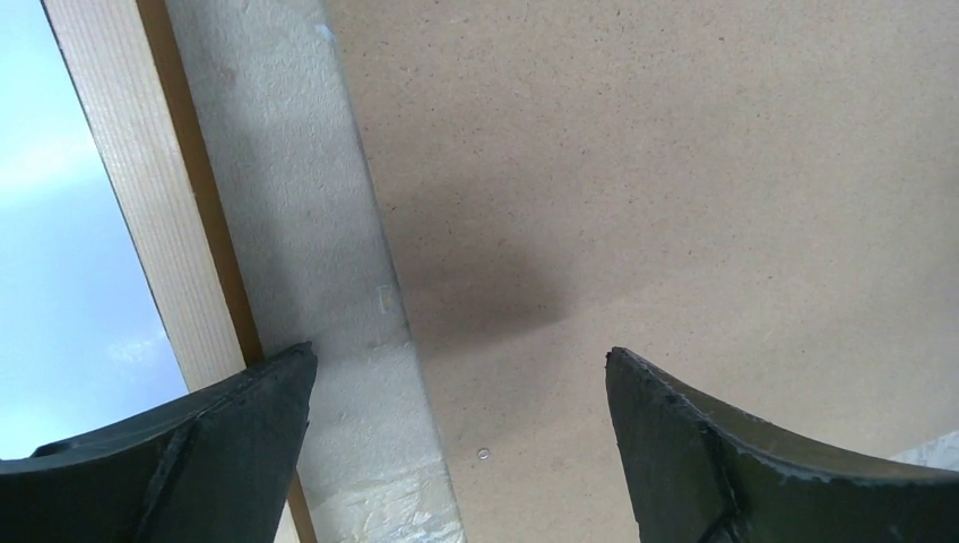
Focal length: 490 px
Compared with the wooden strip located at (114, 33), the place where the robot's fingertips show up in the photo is lower.
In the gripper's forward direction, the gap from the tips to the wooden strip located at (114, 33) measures 3.0 cm.
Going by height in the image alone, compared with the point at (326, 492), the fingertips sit higher.
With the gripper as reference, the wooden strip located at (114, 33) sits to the left.
